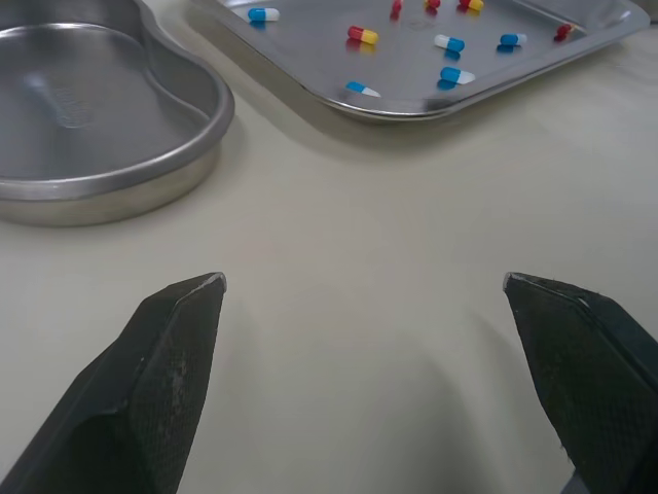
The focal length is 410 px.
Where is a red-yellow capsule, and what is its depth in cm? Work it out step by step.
Location: (361, 35)
Endpoints: (349, 30), (377, 39)
Apparent span = √((377 − 349)² + (39 − 30)²) = 29 px
Physical span ≈ 1.9 cm
Depth = focal length × physical span / apparent span = 410 × 1.9 / 29 = 26.9 cm
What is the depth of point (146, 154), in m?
0.168
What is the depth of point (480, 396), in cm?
12.1
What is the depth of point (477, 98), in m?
0.189
